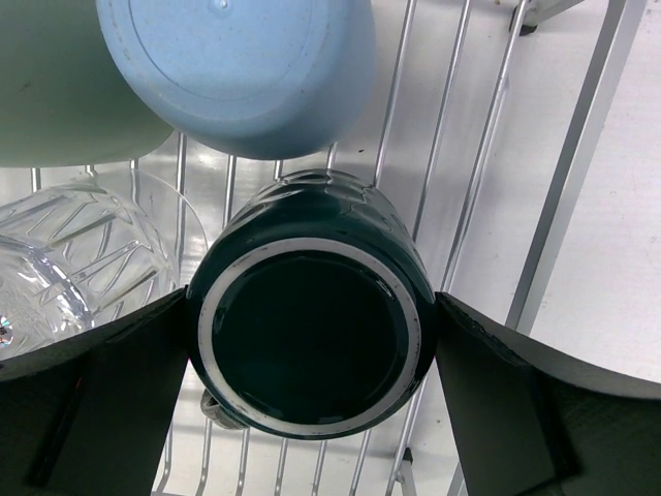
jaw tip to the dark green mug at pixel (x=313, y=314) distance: 0.030 m
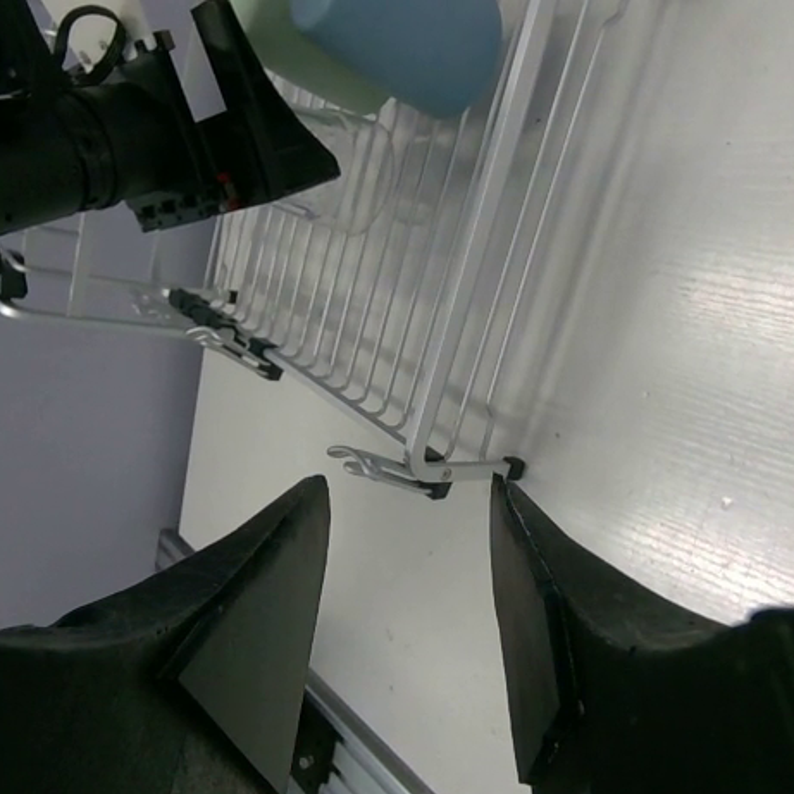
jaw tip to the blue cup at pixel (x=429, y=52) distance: 0.311 m
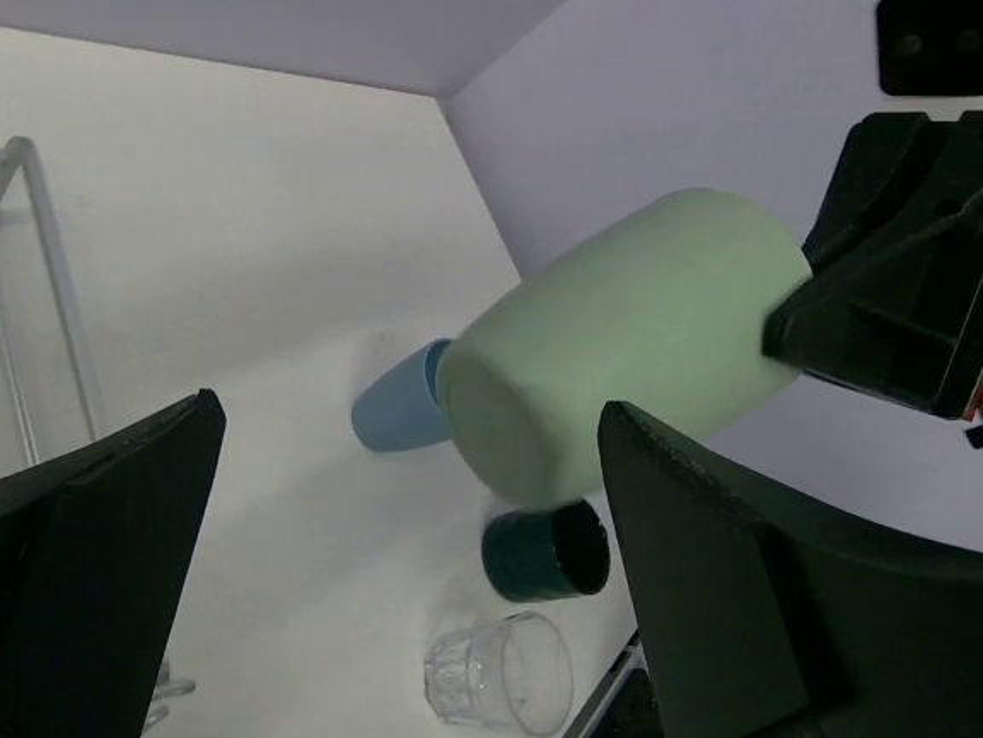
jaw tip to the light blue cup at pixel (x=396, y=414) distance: 0.379 m
